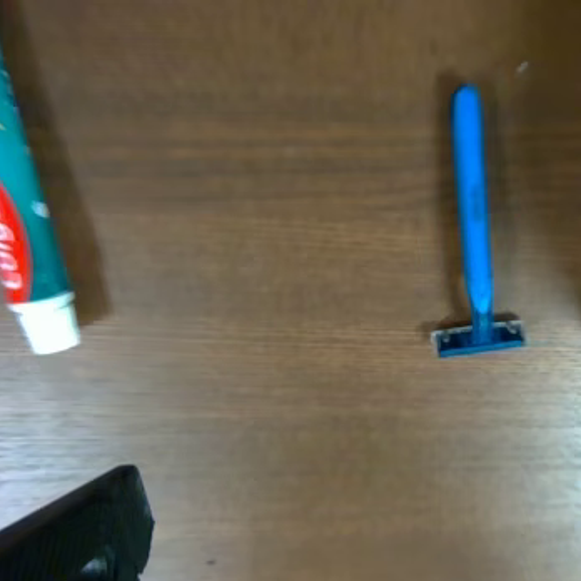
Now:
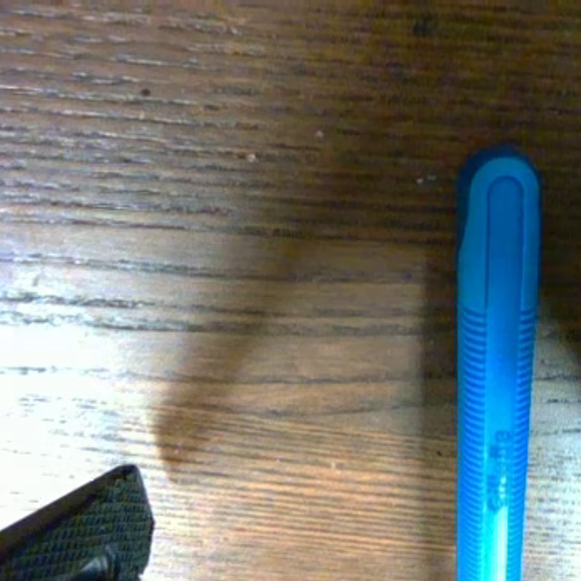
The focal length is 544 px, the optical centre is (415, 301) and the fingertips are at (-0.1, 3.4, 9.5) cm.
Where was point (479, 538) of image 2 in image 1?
[473, 239]
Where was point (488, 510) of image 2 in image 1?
[475, 224]
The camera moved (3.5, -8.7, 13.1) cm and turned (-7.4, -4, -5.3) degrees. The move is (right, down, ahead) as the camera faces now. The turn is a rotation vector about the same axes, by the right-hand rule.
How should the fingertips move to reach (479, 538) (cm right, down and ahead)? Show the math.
In image 1: (473, 239)
Lens distortion: small
Corrected for the turn = (473, 239) rotated by (7.4, 4, 5.3) degrees = (523, 173)
Parallax in y = 173 − 538 = -365 px
Pixels from centre = 173 − 301 = -128 px
Depth = (focal length × move down − pixels from centre × move ahead) ÷ parallax = (544 × (-8.7) − (-128) × 13.1) ÷ (-365) = (-4732.8 − (-1676.8)) ÷ (-365) = -3056 ÷ (-365) = 8.4 cm
Right of the camera = (x − centre x) × depth ÷ focal length = (479 − 415) × 8.4 ÷ 544 = 1.0 cm
Down from the camera = (y − centre y) × depth ÷ focal length = (538 − 301) × 8.4 ÷ 544 = 3.7 cm
Offset = (right, down, depth) − fingertips = (1.0, 3.7, 8.4) − (-0.1, 3.4, 9.5) = (1.1, 0.3, -1.1) cm
If I closed now, would that point be between the fingertips? yes
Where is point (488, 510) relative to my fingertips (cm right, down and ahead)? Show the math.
In image 1: (475, 224)
Lens distortion: small
Corrected for the turn = (475, 224) rotated by (7.4, 4, 5.3) degrees = (526, 157)
Parallax in y = 157 − 510 = -353 px
Pixels from centre = 157 − 301 = -144 px
Depth = (focal length × move down − pixels from centre × move ahead) ÷ parallax = (544 × (-8.7) − (-144) × 13.1) ÷ (-353) = (-4732.8 − (-1886.4)) ÷ (-353) = -2846.4 ÷ (-353) = 8.1 cm
Right of the camera = (x − centre x) × depth ÷ focal length = (488 − 415) × 8.1 ÷ 544 = 1.1 cm
Down from the camera = (y − centre y) × depth ÷ focal length = (510 − 301) × 8.1 ÷ 544 = 3.1 cm
Offset = (right, down, depth) − fingertips = (1.1, 3.1, 8.1) − (-0.1, 3.4, 9.5) = (1.2, -0.3, -1.4) cm
If I closed now, would that point be between the fingertips? yes
